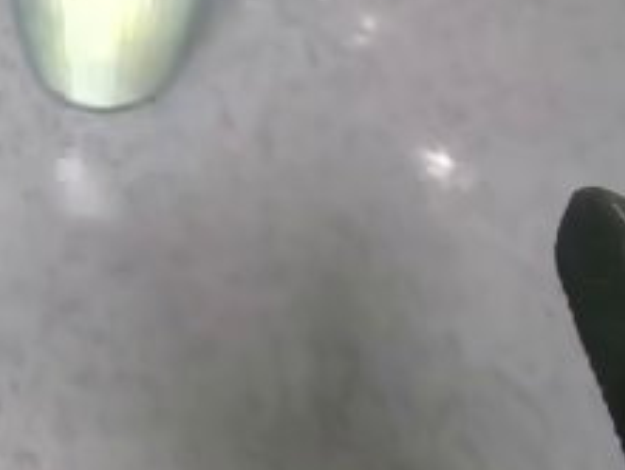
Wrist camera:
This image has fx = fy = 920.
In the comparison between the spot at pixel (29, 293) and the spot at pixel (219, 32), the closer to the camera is the spot at pixel (29, 293).
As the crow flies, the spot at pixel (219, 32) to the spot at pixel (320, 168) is 0.078 metres.
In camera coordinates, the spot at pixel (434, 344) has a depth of 0.382 metres.
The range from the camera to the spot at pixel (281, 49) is 0.416 metres.
